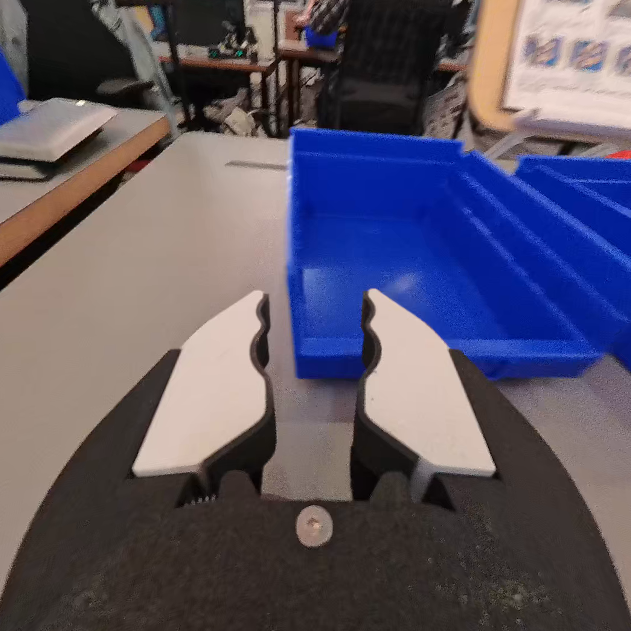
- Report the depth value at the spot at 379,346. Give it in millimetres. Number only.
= 93
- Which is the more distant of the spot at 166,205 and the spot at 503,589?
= spot at 166,205
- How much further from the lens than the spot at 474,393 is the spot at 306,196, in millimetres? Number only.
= 327
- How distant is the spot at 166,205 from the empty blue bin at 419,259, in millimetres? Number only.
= 336
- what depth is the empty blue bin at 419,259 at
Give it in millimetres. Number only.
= 357
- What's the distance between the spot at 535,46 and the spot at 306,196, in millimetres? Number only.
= 331
